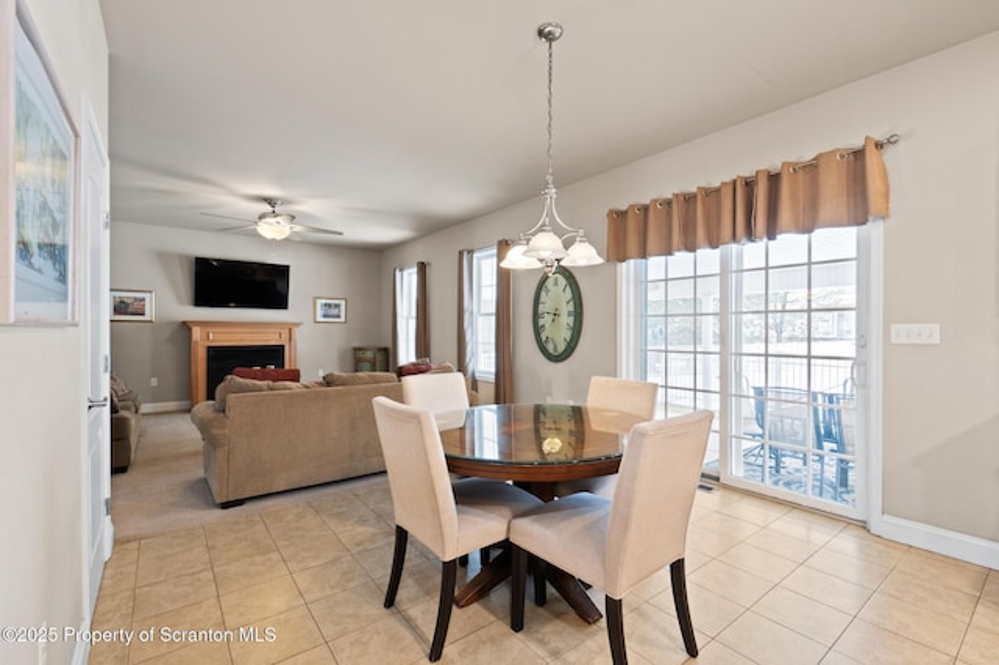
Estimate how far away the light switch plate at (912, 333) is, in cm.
250.6
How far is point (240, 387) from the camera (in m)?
3.13
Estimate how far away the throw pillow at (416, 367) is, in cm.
444.7
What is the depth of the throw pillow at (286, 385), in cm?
325.6
